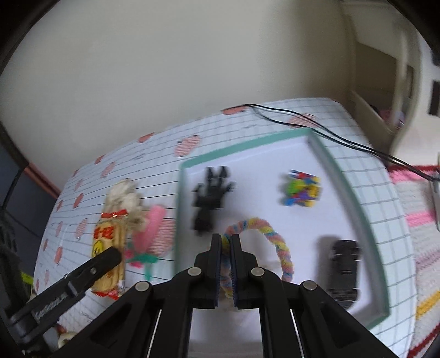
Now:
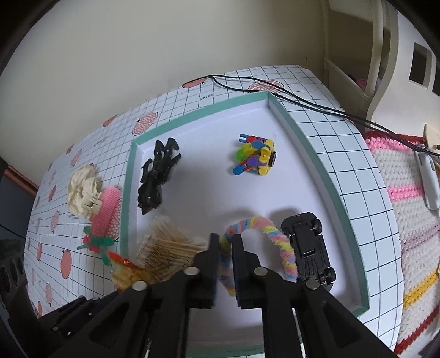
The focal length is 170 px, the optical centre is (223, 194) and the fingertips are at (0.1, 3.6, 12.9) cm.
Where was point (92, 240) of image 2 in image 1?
[136, 257]
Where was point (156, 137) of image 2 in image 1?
[205, 162]
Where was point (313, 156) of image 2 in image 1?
[347, 189]
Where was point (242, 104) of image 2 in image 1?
[286, 139]
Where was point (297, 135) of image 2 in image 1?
[334, 170]
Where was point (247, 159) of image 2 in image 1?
[298, 193]
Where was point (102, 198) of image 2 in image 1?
[148, 216]
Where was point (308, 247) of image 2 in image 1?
[346, 268]
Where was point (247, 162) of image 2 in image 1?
[298, 196]
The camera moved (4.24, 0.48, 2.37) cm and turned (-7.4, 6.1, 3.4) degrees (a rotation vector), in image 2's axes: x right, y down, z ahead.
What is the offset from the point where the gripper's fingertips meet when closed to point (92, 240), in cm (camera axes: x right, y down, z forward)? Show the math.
In image 1: (136, 257)
Lens distortion: too large to triangulate
Depth ≈ 18.2 cm
Right of the camera ≈ -18.7 cm
Down from the camera ≈ 6.7 cm
From the fingertips = (right, down, depth) − fingertips = (-18.7, 6.7, 18.2) − (0.1, 3.6, 12.9) = (-18.8, 3.1, 5.3) cm
Would the fingertips close on that exact spot? no
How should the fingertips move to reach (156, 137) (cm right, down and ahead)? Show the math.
In image 1: (205, 162)
Lens distortion: too large to triangulate
Depth ≈ 24.9 cm
Right of the camera ≈ -10.8 cm
Down from the camera ≈ -9.2 cm
From the fingertips = (right, down, depth) − fingertips = (-10.8, -9.2, 24.9) − (0.1, 3.6, 12.9) = (-10.9, -12.8, 12.0) cm
Would the fingertips close on that exact spot? no
